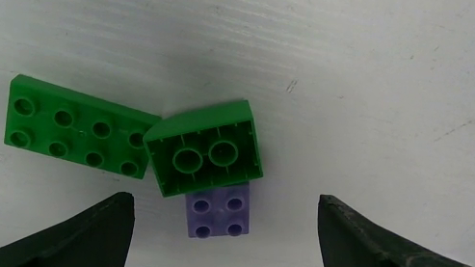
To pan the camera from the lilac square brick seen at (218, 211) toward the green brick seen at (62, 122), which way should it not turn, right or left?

Right.

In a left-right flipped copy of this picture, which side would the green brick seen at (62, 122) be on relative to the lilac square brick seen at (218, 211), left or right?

Right.

